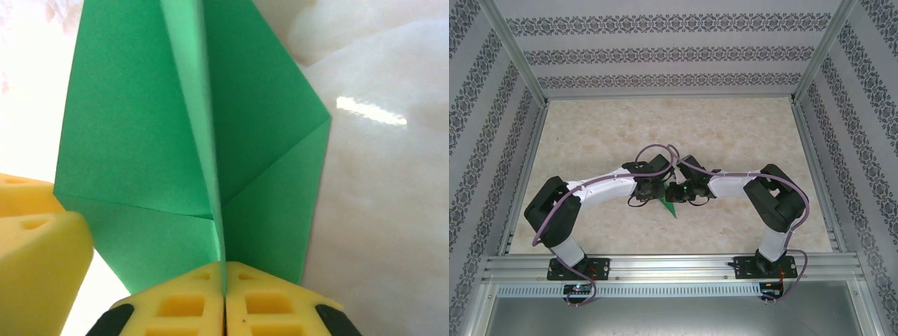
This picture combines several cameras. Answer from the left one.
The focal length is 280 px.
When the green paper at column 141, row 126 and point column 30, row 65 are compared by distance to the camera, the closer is the green paper at column 141, row 126.
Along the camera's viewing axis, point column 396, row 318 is 7.0 centimeters out.
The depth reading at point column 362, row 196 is 7.1 centimeters.
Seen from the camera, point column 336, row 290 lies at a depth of 7.9 centimeters.
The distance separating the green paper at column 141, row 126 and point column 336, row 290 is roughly 7.6 centimeters.
